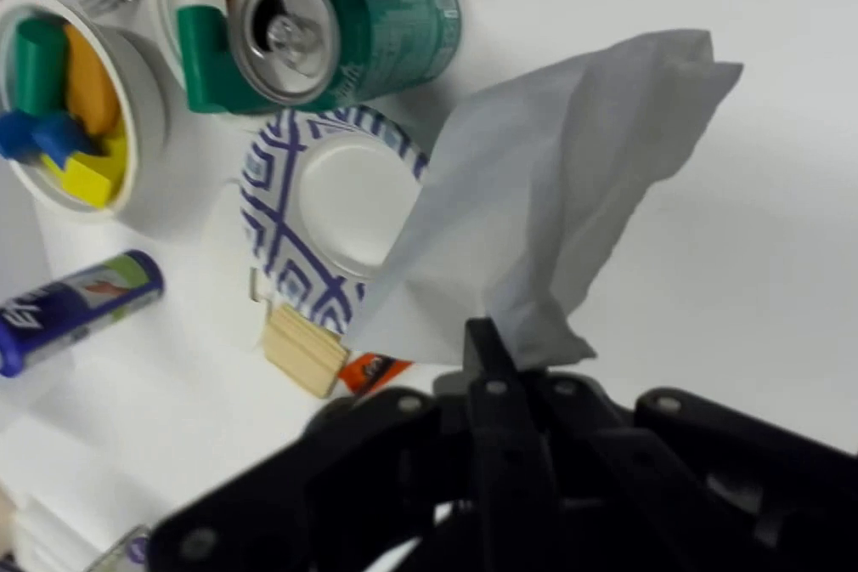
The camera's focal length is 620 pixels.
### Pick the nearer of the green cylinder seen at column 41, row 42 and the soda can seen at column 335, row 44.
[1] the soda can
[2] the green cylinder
1

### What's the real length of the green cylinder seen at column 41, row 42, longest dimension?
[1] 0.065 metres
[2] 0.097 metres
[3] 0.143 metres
1

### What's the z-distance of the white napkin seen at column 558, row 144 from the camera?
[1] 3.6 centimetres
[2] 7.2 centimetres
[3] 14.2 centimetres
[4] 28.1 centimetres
3

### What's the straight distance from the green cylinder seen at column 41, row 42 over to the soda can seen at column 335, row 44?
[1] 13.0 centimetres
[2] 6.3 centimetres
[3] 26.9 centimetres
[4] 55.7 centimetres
3

